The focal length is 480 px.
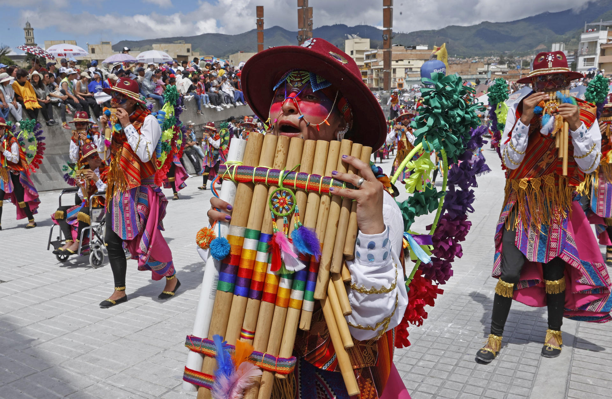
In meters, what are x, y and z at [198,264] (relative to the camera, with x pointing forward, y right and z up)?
(7.29, -1.63, -0.99)

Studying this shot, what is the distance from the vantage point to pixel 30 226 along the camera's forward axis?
10.1 metres

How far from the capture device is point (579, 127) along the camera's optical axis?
3.56 m

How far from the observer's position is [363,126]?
7.30 ft

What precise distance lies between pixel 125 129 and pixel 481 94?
2832 centimetres

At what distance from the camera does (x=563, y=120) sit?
358 centimetres

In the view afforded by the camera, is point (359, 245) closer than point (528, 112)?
Yes

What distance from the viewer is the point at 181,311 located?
5426 millimetres

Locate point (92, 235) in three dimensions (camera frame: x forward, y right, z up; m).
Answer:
(7.38, -3.25, -0.55)

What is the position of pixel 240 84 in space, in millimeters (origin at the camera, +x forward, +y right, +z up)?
(2229, -300, 532)

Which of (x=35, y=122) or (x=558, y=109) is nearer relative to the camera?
(x=558, y=109)

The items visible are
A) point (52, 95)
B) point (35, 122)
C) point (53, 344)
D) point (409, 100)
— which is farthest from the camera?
point (409, 100)

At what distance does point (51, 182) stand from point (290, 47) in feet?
49.5

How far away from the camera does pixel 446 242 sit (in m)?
2.31

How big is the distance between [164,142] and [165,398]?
10.3 feet

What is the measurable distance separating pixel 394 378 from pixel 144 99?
426 centimetres

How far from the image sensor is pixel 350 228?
1.70 meters

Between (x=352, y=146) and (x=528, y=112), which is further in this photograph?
(x=528, y=112)

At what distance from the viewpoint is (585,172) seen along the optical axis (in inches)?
146

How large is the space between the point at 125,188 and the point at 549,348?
178 inches

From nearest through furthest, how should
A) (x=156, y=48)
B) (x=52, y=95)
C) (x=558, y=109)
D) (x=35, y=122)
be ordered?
(x=558, y=109), (x=35, y=122), (x=52, y=95), (x=156, y=48)

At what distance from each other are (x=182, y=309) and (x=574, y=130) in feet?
14.0

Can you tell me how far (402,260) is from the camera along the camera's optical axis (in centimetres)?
208
